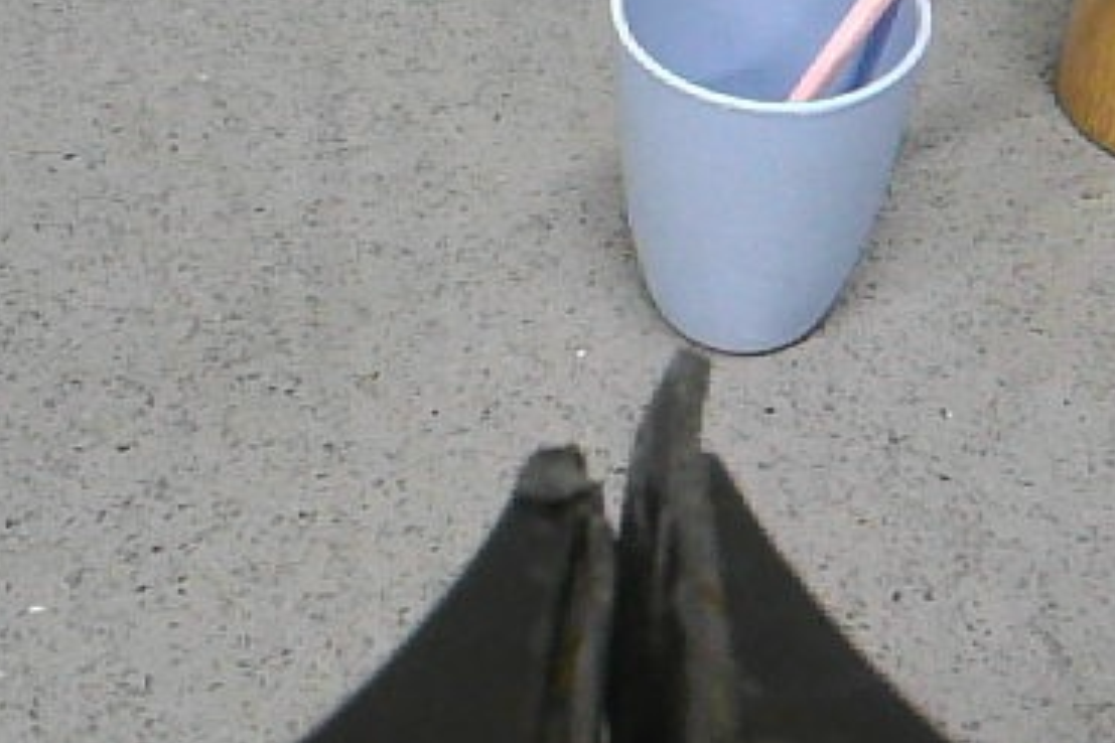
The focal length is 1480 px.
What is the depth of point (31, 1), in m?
0.53
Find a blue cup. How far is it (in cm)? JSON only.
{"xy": [753, 188], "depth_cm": 35.6}
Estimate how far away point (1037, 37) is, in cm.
52.7
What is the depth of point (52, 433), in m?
0.40
